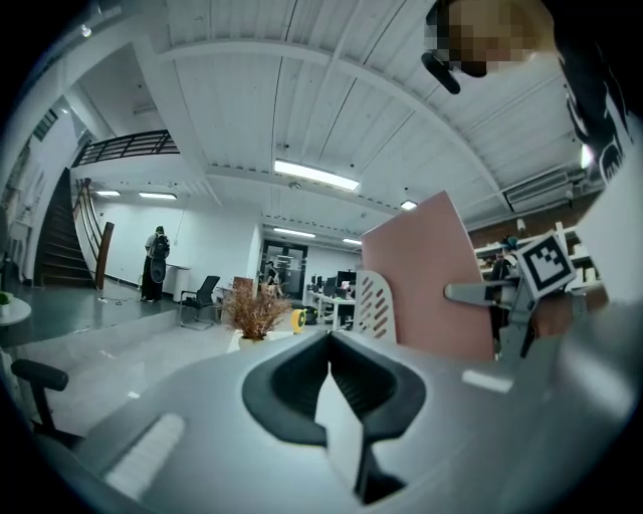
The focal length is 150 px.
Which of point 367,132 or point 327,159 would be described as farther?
point 327,159

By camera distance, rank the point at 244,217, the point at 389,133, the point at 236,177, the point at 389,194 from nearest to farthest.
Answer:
the point at 389,133
the point at 236,177
the point at 389,194
the point at 244,217

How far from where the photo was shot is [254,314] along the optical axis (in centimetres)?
37.8

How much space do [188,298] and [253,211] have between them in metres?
2.602

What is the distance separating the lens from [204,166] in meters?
2.044

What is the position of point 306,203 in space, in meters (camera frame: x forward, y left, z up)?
(3.441, 0.434, 1.261)

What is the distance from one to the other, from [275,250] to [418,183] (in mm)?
4224

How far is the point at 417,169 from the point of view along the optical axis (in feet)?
6.570

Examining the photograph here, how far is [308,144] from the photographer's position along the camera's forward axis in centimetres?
183.2

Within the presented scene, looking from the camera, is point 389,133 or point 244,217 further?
point 244,217

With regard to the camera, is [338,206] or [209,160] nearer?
[209,160]

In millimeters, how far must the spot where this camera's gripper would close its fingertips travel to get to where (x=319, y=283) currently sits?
4141

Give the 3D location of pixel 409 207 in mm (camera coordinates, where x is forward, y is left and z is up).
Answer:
(2457, -1511, 891)

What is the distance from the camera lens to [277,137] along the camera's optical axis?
67.39 inches

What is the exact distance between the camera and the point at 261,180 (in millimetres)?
2419

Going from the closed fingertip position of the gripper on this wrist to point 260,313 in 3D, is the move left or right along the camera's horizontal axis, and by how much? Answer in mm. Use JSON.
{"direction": "left", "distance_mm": 191}

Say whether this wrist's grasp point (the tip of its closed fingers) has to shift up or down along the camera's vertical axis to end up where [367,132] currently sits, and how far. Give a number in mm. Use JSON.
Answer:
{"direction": "up", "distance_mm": 1634}

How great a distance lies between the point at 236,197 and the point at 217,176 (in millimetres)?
1091

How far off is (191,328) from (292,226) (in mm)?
3586

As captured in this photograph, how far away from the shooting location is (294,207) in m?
3.682

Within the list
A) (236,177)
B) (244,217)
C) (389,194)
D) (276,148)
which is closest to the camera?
(276,148)

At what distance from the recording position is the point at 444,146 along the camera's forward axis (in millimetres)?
1461

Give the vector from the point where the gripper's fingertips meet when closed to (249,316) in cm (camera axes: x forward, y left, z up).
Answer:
(27.3, 22.0, -11.6)

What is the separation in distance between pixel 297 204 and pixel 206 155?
7.135 ft

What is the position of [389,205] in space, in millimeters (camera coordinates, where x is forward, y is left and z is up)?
(3166, -1436, 1158)

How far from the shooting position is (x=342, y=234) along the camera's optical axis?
4875 millimetres

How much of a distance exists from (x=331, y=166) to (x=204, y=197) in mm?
3376
